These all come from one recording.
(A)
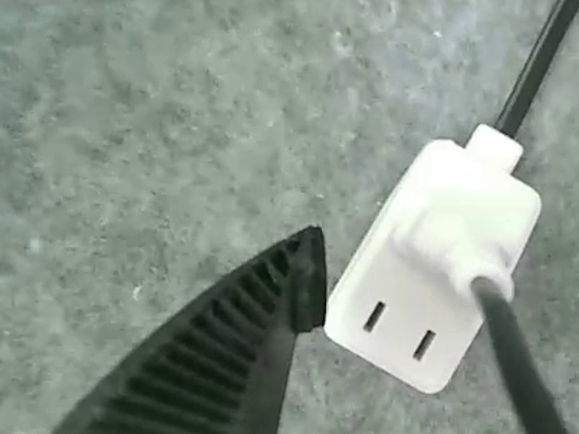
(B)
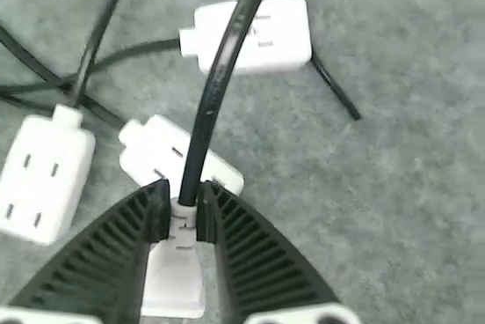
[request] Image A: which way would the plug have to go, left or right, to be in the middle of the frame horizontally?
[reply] left
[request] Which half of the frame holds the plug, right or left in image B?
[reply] left
